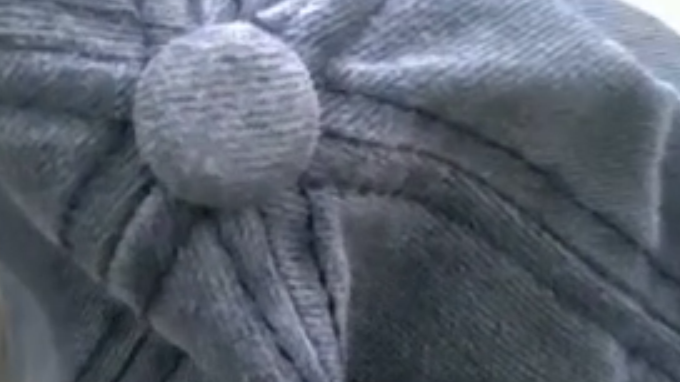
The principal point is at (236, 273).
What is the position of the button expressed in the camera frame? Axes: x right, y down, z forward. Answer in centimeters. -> (-0.3, -1.9, 8.9)
